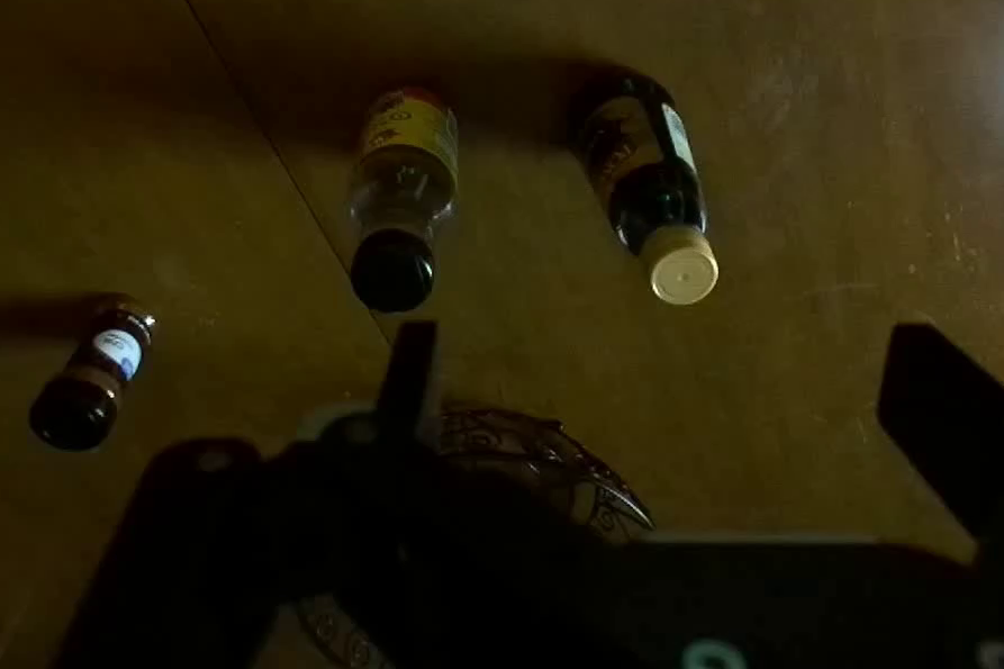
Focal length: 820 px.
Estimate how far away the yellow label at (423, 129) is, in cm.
51.9
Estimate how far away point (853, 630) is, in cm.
8.3
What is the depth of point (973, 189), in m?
0.60
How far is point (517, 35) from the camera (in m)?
0.54
